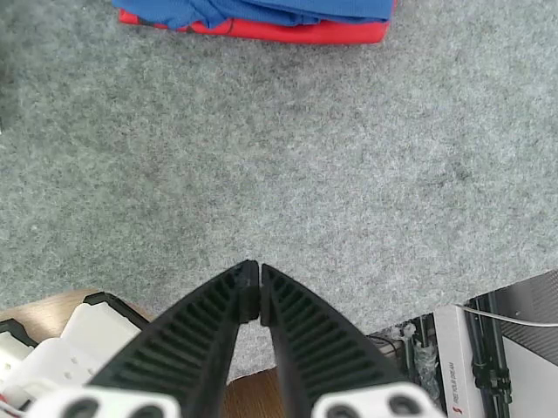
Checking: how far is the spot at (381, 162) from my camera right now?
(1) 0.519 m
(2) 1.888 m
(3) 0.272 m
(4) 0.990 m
3

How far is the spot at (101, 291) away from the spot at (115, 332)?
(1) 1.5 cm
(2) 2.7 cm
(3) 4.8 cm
2

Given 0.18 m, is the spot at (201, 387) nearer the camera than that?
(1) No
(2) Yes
2

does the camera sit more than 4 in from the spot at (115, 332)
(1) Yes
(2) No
1

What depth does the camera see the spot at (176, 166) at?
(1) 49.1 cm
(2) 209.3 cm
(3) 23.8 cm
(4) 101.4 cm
3

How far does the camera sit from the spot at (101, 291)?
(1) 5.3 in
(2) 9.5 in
2

